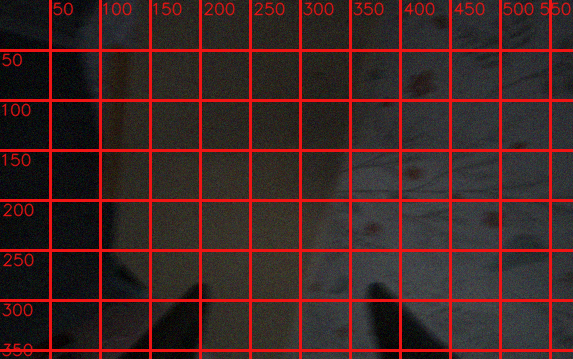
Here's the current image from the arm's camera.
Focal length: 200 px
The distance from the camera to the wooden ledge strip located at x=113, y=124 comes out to 26 cm.
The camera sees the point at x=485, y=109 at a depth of 13 cm.
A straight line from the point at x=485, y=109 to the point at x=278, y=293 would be 19 cm long.
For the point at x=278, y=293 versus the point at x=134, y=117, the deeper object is the point at x=134, y=117.
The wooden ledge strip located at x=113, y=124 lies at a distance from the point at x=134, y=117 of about 4 cm.
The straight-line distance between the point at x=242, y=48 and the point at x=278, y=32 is 4 cm.
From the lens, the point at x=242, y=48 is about 17 cm away.
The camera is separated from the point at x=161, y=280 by 24 cm.
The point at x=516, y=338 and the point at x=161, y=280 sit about 33 cm from each other.
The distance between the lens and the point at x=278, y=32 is 15 cm.
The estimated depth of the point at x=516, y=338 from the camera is 14 cm.
